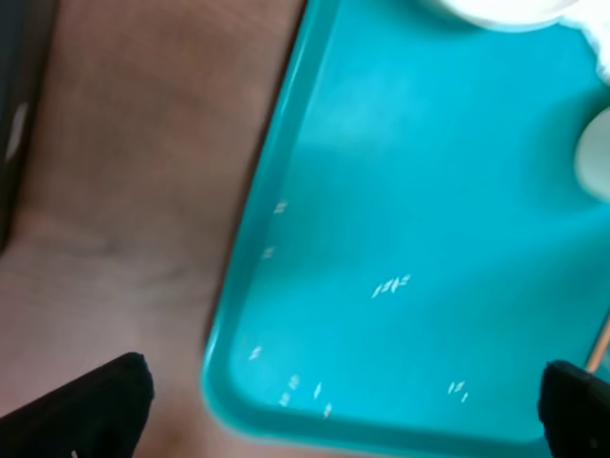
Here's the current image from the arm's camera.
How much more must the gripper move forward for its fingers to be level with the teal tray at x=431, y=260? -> About 15.8 cm
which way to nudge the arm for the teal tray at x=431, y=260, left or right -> Right
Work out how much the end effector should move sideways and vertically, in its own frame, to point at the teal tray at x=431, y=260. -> Right by 5.4 cm / down by 6.1 cm
